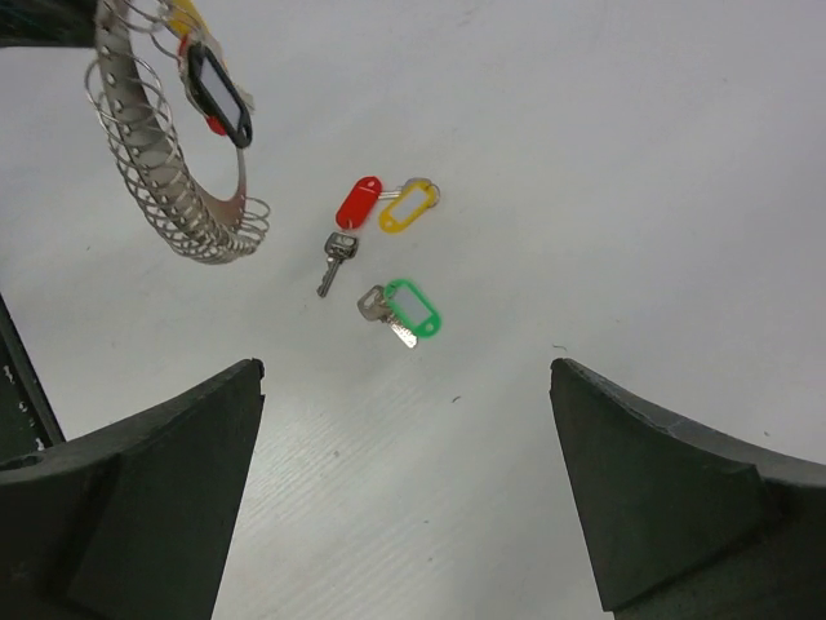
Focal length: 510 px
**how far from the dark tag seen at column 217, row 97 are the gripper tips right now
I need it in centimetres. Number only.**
13.9

